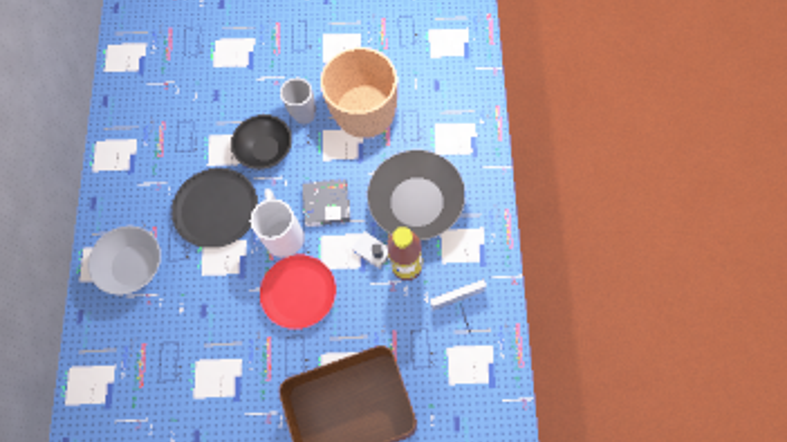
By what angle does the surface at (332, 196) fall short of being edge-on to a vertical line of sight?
90 degrees
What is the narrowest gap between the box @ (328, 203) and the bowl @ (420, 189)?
44 millimeters
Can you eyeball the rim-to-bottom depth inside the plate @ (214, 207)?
10 millimeters
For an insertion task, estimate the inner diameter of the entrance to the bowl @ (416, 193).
174 millimeters
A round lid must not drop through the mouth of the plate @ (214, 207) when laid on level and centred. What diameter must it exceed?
149 millimeters
